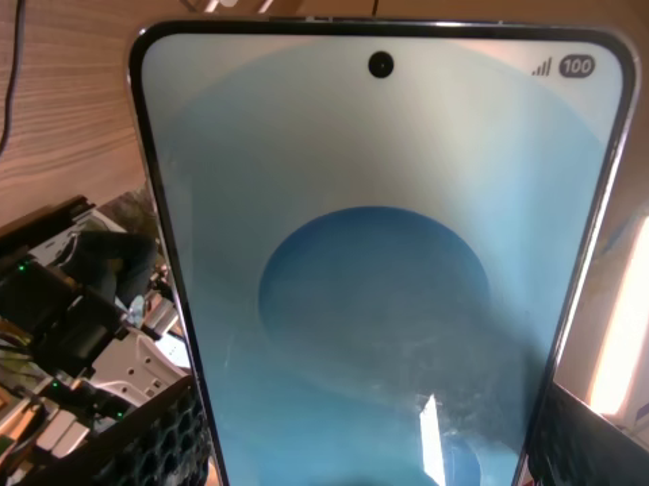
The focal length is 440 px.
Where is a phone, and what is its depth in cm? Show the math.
Position in the image: (381, 154)
Edge pixels: (166, 252), (590, 252)
Size in the image = 590 - 166 = 424 px
Physical size ≈ 7.2 cm
Distance = focal length * physical size / size in the image = 440 * 7.2 / 424 = 7.5 cm
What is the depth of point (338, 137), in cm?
6.8
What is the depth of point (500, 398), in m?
0.087
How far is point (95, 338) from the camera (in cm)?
44.5
